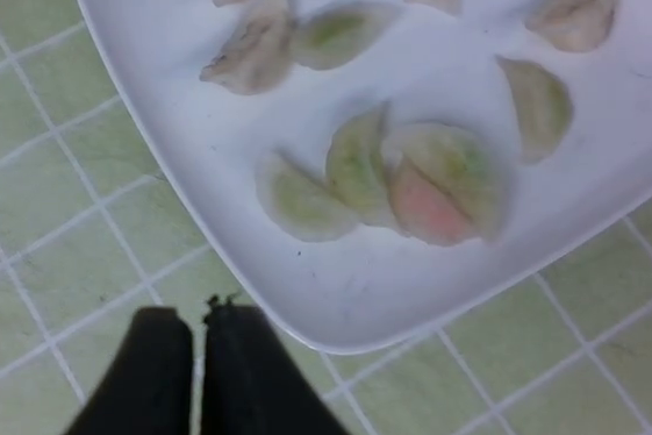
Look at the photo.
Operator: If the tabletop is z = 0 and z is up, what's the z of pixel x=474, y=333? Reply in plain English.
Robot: Its height is 0.0 inches.
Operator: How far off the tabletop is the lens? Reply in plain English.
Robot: It's 17.7 inches up.
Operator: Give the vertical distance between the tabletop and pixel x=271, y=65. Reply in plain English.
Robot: It's 0.8 inches up.
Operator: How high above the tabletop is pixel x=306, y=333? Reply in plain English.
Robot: It's 0.8 inches up.
